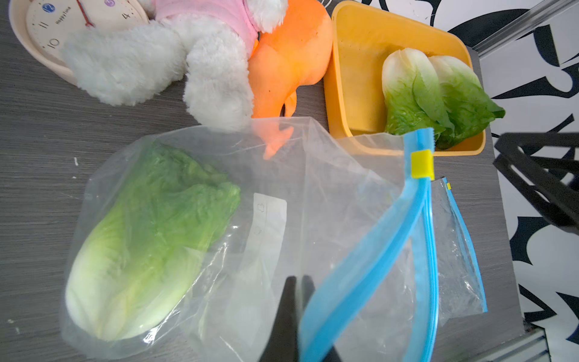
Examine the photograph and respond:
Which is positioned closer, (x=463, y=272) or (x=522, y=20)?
(x=463, y=272)

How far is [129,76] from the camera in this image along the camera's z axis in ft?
0.652

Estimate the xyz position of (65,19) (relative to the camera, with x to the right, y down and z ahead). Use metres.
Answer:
(-0.261, -0.163, 0.228)

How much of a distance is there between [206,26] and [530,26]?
794mm

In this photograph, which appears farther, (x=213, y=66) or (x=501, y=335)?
(x=501, y=335)

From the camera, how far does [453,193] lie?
1.525 ft

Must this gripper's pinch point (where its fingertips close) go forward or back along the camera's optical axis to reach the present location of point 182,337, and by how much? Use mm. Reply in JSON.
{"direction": "forward", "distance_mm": 144}

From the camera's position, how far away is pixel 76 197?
232 millimetres

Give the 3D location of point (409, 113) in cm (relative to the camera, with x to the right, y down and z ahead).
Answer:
(19.0, -9.4, 33.5)

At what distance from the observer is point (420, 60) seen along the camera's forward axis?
36.2cm

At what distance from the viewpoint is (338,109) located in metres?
0.304

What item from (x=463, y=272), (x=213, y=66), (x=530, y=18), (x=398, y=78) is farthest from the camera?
(x=530, y=18)

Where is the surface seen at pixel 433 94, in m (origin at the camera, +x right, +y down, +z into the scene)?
(0.236, -0.127, 0.344)

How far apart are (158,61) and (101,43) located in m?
0.045

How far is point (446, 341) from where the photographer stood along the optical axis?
0.394 m

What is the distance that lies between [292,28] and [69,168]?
1.021 feet

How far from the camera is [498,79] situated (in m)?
0.592

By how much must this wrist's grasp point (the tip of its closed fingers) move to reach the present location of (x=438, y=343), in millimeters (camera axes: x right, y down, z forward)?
(276, 255, 293)

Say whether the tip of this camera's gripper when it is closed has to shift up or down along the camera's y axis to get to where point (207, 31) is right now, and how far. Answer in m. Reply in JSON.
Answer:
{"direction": "up", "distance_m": 0.197}

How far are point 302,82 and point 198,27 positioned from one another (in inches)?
5.84

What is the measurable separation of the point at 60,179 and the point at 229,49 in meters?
0.238

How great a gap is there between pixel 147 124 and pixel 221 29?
0.151 meters

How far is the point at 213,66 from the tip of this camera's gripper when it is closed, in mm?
199

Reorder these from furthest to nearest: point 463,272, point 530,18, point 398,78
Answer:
point 530,18 → point 463,272 → point 398,78

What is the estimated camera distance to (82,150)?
0.240 m

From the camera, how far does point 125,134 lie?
0.258 metres

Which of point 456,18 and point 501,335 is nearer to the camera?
point 501,335
